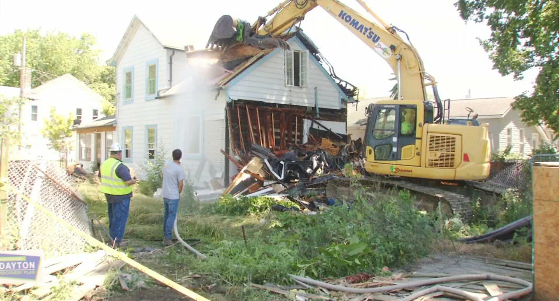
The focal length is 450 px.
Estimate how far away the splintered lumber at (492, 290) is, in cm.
479.7
